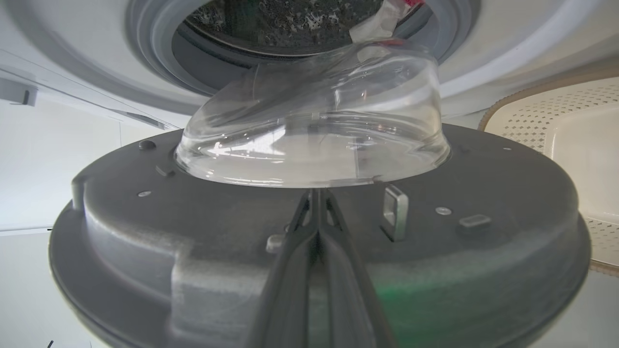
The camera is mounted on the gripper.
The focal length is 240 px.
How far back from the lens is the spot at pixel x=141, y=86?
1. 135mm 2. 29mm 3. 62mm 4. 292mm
4
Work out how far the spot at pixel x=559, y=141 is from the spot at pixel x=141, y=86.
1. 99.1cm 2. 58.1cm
2
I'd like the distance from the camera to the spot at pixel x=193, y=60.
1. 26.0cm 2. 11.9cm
1
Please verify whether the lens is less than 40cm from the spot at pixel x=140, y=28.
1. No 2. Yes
2
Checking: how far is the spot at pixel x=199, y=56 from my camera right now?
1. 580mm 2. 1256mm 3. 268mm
3
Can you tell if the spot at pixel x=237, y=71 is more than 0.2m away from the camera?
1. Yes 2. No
1
